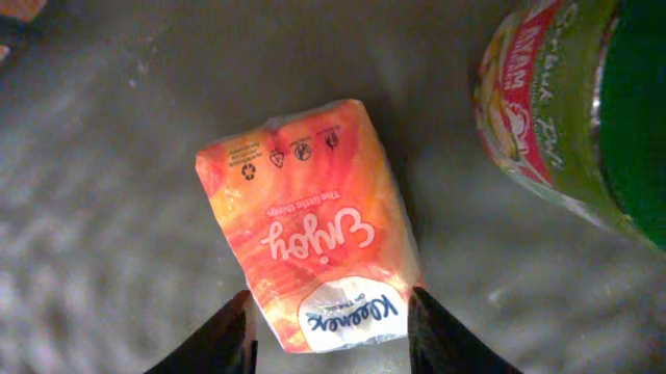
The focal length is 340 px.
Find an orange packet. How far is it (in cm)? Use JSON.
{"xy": [297, 177], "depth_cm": 8.9}
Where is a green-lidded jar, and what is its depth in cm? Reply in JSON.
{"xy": [569, 92], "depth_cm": 5.8}
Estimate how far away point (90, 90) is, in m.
0.121
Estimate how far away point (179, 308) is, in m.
0.138
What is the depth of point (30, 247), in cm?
13.8
